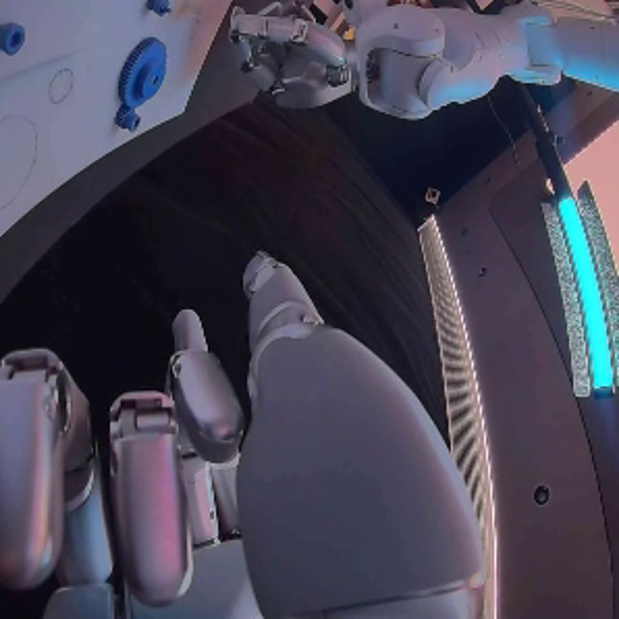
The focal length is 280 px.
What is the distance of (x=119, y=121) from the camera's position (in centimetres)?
22.9

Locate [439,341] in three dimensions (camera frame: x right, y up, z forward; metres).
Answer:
(1.113, -0.187, 2.286)

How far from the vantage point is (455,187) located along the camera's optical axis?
9.671 ft

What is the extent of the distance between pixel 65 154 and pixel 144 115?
131 millimetres

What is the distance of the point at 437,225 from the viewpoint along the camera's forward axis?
9.773 feet

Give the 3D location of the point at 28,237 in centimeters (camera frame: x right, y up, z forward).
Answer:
(-28.1, 7.6, 19.3)

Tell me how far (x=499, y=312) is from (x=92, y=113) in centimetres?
238.7

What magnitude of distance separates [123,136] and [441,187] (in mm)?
3321

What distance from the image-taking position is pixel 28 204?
0.161 metres

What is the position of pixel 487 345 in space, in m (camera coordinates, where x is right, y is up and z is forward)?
(1.331, -0.166, 1.891)

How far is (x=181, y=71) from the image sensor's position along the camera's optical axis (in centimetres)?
29.9

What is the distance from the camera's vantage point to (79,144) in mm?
195

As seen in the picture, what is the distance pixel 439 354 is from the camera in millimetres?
2229

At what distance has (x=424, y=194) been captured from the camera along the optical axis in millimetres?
3009

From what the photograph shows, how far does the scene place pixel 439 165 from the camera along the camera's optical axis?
9.225ft

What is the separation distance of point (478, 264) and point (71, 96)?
271.2cm
